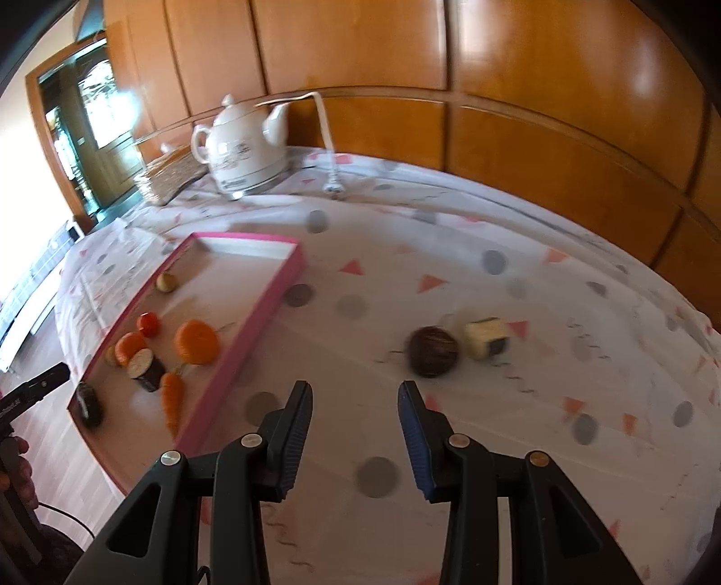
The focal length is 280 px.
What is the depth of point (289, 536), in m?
0.142
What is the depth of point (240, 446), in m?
0.071
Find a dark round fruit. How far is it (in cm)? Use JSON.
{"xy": [431, 350], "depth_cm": 21.0}
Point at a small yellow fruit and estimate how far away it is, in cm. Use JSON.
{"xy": [166, 283], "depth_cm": 28.8}
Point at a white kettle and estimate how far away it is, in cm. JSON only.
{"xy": [244, 151], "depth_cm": 38.5}
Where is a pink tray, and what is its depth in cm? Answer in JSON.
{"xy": [234, 279], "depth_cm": 30.0}
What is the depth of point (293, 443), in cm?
8.1
